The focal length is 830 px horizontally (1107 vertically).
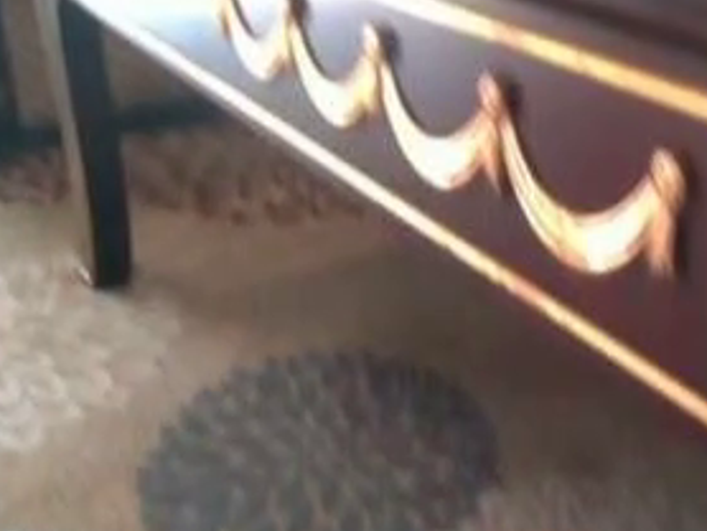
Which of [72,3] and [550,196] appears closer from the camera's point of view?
[550,196]

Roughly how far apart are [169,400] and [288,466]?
6.91 inches

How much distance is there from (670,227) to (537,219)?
0.082 metres

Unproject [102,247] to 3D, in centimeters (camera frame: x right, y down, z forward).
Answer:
(-32.3, -1.5, 121.2)

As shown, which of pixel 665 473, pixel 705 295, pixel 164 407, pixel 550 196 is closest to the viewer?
pixel 705 295

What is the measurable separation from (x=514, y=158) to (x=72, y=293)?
93.0cm

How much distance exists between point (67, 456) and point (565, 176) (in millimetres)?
694

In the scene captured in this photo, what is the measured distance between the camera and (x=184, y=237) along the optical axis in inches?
53.22

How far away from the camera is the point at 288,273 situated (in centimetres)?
125.3

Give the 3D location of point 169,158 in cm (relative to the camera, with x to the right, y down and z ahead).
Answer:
(-31.7, -14.1, 161.5)

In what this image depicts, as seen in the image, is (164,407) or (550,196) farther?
(164,407)

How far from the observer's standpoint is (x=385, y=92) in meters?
0.494

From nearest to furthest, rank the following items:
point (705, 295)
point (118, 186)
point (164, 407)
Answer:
1. point (705, 295)
2. point (164, 407)
3. point (118, 186)

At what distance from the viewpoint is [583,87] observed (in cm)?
35.2

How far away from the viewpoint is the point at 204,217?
1.410m

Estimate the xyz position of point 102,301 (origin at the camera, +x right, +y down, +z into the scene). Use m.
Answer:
(-0.320, 0.039, 1.195)

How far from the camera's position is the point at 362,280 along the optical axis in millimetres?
1231

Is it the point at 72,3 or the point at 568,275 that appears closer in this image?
the point at 568,275

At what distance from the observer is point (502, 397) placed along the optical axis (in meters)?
0.972

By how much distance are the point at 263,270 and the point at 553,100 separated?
36.20 inches

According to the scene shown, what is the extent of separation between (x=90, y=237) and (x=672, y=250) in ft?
3.289

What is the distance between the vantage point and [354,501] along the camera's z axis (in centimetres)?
84.3

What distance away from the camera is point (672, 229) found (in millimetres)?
320
